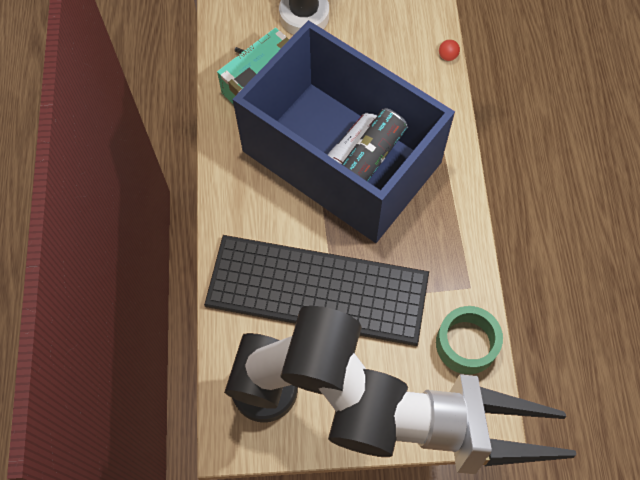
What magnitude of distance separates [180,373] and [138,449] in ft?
1.379

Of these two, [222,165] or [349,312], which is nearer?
[349,312]

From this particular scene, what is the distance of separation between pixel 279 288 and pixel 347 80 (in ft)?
1.270

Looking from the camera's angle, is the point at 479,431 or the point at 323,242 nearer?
the point at 479,431

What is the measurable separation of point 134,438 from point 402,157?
84.2 centimetres

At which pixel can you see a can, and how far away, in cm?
(375, 144), 133.8 cm

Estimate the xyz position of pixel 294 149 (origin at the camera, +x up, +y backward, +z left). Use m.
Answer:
(0.146, -1.317, 0.041)

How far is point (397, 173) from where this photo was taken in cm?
126.7

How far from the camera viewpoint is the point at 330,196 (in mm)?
1373

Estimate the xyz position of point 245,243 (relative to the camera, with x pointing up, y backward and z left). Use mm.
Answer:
(-6, -1388, 127)

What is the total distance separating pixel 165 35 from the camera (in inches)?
103.62

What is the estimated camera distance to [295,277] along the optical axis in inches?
53.66

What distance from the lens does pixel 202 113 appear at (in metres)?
1.512

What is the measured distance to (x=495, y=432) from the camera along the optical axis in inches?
50.22

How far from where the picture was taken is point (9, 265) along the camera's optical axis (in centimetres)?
231.8

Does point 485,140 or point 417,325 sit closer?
point 417,325

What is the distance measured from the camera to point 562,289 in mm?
2276

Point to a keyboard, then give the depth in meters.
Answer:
(317, 281), 1.360 meters

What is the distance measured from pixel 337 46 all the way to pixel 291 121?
18.9 cm
